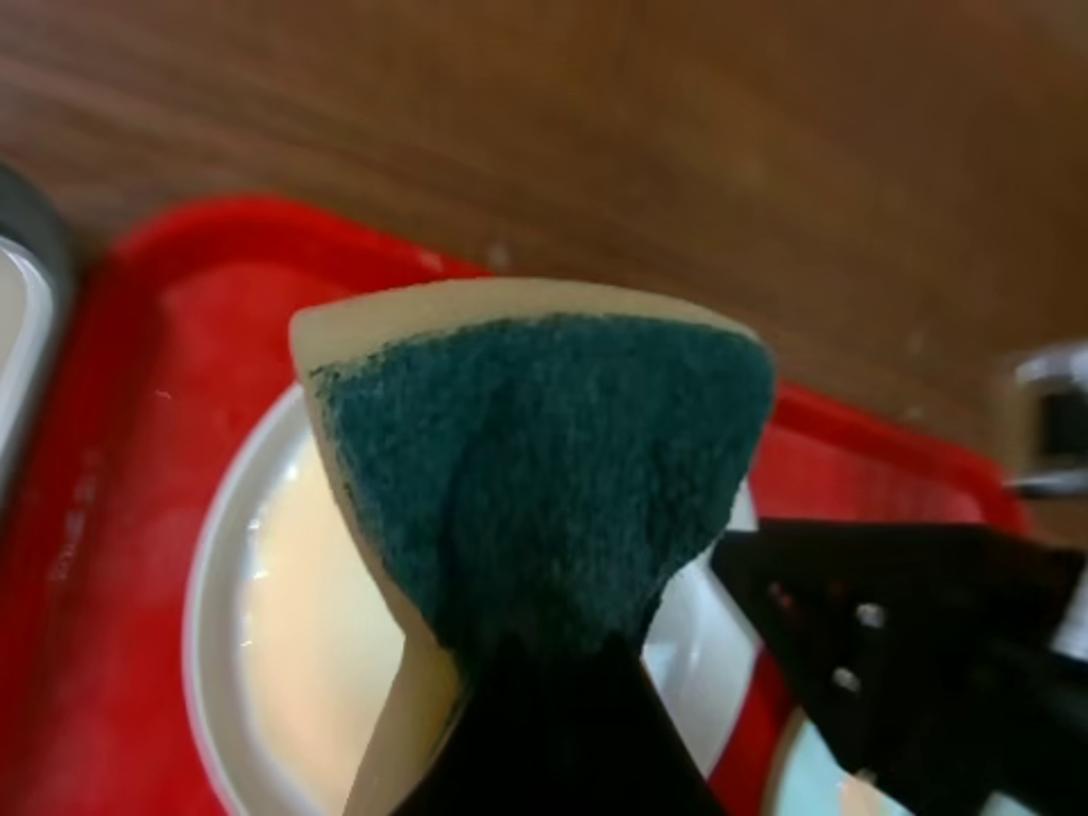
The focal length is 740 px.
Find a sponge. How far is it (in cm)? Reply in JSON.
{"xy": [538, 409], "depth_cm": 8.3}
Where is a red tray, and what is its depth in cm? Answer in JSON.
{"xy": [60, 726], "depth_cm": 18.1}
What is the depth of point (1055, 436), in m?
0.17
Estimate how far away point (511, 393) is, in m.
0.08
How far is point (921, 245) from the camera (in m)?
0.35
